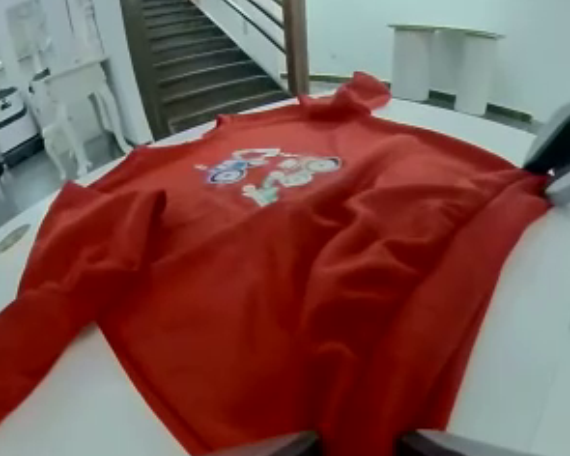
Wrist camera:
Ranking the point at column 474, row 234 and the red cloth located at column 306, row 232 by depth, the farther comes out as the red cloth located at column 306, row 232.
Of the two, the point at column 451, row 53 and the point at column 540, row 217, the one nearest the camera is the point at column 540, row 217.
The distance between the lens and the point at column 140, row 240 is 20.9 cm.
For the point at column 165, row 285 versus the point at column 281, row 410, the deeper object is the point at column 165, row 285.
The red cloth located at column 306, row 232 and the point at column 474, row 234 sit about 10.4 cm from each other.
The point at column 165, row 285 and the point at column 281, row 410 are 11.2 cm apart.
